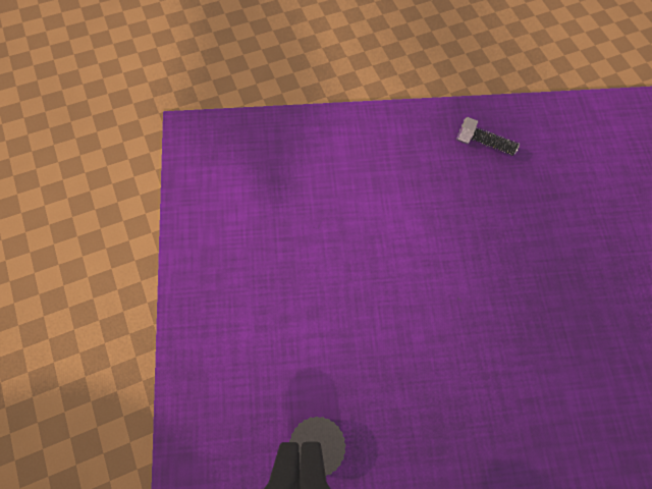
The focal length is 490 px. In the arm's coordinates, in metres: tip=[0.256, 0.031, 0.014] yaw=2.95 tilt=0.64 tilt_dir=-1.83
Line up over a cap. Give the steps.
Cap: pixel (325, 436)
Where the gripper would land if it went straight down: (301, 456)
Error right in the image ≈ 0.011 m
Error up in the image ≈ 0.009 m
Image right, in the arm's axes = (cos(yaw), sin(yaw)) = (cos(2.95), sin(2.95)) = (-0.982, 0.190)
Image up, in the arm's axes = (-sin(yaw), cos(yaw)) = (-0.190, -0.982)
Move = error right × image right + error up × image up = 0.011 × (-0.982, 0.190) + 0.009 × (-0.190, -0.982) = (-0.013, -0.007) m
Goal = tip + move = (0.256, 0.031) + (-0.013, -0.007) = (0.243, 0.024) m
Length of the move = √((-0.013)² + (-0.007)²) = 0.015 m
Already lined up (within 0.02 m)? 0.015 < 0.02, so yes
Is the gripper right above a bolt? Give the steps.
Bolt: pixel (485, 138)
Where the gripper would land if it went straight down: (301, 456)
Error right in the image ≈ 0.123 m
Error up in the image ≈ 0.195 m
Image right, in the arm's axes = (cos(yaw), sin(yaw)) = (cos(2.95), sin(2.95)) = (-0.982, 0.190)
Image up, in the arm's axes = (-sin(yaw), cos(yaw)) = (-0.190, -0.982)
Move = error right × image right + error up × image up = 0.123 × (-0.982, 0.190) + 0.195 × (-0.190, -0.982) = (-0.158, -0.168) m
Goal = tip + move = (0.256, 0.031) + (-0.158, -0.168) = (0.098, -0.137) m
Length of the move = √((-0.158)² + (-0.168)²) = 0.231 m
Lined up (within 0.02 m)? 0.231 ≥ 0.02, so no
